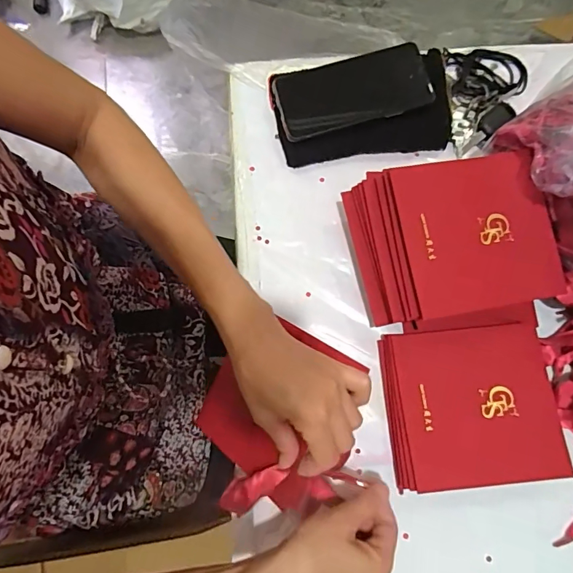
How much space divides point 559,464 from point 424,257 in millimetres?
220

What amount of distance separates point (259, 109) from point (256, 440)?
1.209ft

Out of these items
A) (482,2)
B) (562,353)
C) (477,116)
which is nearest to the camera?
(562,353)

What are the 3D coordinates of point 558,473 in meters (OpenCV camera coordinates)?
(0.242, 0.166, 0.383)

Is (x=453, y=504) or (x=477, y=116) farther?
(x=477, y=116)

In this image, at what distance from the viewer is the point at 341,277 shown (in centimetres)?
45.5

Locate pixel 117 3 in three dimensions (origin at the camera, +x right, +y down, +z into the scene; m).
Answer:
(-0.532, -0.889, 1.341)

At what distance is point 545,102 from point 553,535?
1.303ft

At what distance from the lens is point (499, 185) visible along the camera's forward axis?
1.297ft

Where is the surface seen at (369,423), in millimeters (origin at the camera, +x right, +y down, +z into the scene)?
(82, 135, 421)

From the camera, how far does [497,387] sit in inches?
15.78

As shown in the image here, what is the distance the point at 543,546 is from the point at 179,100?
1479mm

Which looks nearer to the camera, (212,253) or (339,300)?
(212,253)

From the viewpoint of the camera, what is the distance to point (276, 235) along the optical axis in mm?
467

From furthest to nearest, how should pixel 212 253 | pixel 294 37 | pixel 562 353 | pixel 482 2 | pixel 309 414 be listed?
1. pixel 482 2
2. pixel 294 37
3. pixel 562 353
4. pixel 212 253
5. pixel 309 414

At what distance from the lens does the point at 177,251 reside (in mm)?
340

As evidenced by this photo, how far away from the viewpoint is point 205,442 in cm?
50.6

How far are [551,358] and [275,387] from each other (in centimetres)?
30.0

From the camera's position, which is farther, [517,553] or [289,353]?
[517,553]

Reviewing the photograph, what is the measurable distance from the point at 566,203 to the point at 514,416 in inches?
7.82

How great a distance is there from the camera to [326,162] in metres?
0.482

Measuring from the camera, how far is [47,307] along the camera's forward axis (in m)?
0.269

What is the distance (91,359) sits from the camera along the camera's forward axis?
12.45 inches
